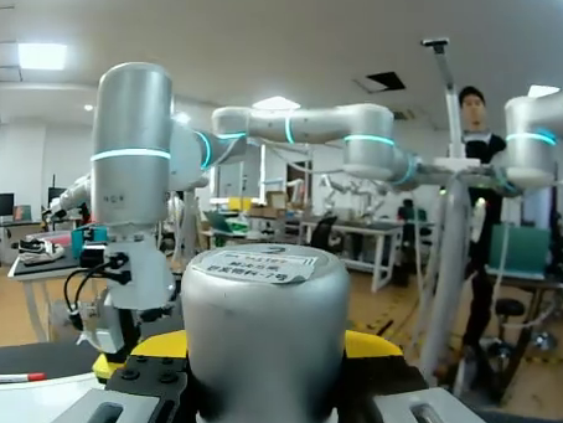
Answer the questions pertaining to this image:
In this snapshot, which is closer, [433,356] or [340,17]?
[433,356]

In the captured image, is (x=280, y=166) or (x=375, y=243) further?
(x=280, y=166)

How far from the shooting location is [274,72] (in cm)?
300.2

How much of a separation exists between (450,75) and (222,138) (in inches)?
32.09

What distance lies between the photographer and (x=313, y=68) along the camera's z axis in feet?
9.289

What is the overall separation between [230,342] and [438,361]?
1210 mm

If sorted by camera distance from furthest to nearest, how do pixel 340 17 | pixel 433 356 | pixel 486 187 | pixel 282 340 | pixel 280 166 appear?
pixel 280 166 → pixel 340 17 → pixel 433 356 → pixel 486 187 → pixel 282 340

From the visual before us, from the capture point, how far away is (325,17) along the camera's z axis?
5.857 ft

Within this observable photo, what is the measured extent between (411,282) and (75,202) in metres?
3.691

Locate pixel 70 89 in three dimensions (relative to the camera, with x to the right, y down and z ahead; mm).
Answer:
(-2785, -1665, 2364)

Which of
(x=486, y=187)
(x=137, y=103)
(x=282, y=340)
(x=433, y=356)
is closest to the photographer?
(x=282, y=340)

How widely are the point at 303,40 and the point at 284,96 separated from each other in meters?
1.611

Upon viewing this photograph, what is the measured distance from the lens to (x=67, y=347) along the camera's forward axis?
35.9 centimetres

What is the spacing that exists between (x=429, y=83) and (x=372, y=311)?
282.9 cm

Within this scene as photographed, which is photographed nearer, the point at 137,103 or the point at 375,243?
the point at 137,103

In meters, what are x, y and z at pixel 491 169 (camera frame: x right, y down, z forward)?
(0.669, -0.140, 0.630)

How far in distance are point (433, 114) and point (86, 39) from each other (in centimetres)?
497.9

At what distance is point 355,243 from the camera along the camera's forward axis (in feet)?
12.418

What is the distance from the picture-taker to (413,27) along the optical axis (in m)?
1.661

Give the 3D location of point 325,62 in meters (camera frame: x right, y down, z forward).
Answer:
(0.518, -1.716, 2.654)

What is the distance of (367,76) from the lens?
286.3cm

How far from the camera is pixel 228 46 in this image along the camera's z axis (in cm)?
233.8

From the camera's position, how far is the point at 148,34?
6.177 ft
